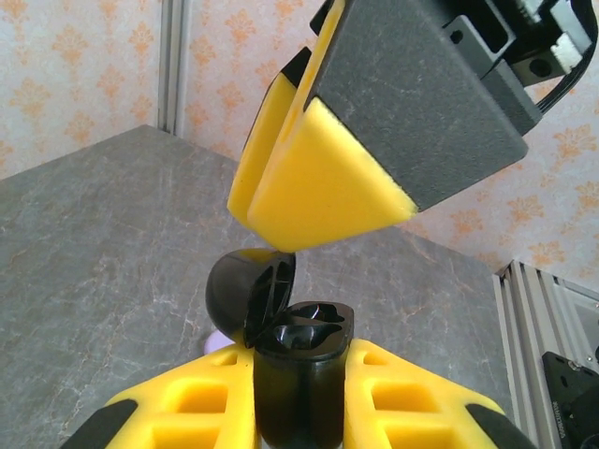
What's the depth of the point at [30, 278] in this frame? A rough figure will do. Approx. 0.39 m
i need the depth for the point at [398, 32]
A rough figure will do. Approx. 0.08 m
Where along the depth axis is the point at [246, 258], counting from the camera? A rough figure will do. Approx. 0.09 m
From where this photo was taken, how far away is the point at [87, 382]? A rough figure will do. Approx. 0.32 m
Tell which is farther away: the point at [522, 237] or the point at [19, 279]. The point at [522, 237]
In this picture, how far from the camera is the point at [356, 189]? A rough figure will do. Approx. 0.08 m
